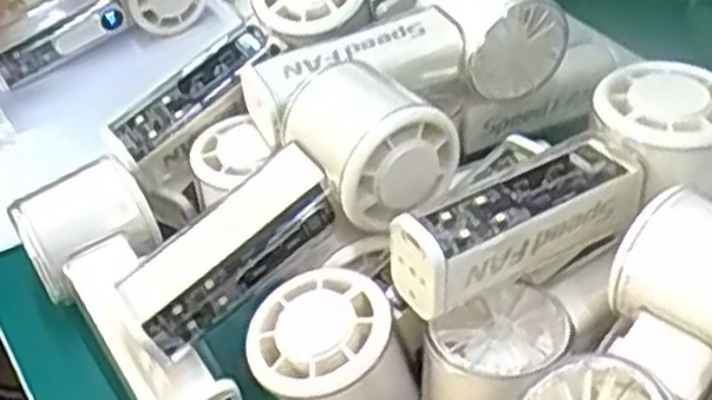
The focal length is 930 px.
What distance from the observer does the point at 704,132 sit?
0.36 metres

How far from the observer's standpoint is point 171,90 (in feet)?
1.45

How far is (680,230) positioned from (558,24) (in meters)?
0.14

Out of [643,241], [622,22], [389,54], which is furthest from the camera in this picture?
[622,22]

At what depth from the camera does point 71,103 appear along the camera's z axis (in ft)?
1.81

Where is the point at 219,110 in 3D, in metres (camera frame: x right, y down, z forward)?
(-0.065, -0.043, 0.445)

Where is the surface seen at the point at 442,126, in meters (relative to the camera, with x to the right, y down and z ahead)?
(0.035, -0.029, 0.373)

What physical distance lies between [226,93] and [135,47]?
0.536 feet

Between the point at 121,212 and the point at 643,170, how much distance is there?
0.23 metres

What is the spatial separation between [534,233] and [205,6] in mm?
329

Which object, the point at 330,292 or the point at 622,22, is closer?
the point at 330,292

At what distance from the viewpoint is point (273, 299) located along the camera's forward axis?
0.36 m

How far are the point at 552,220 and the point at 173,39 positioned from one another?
13.12 inches

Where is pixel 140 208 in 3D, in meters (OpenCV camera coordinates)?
(-0.101, 0.004, 0.432)

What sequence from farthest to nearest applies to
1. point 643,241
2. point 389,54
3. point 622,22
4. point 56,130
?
point 622,22 > point 56,130 > point 389,54 > point 643,241

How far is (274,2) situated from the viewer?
445 millimetres

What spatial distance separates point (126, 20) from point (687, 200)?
38.3cm

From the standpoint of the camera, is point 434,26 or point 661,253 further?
point 434,26

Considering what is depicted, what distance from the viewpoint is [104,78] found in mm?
562

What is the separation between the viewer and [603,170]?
36.2cm

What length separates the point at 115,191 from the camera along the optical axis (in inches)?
16.92

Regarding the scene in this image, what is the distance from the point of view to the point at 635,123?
36.5 cm

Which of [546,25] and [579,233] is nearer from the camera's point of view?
[579,233]
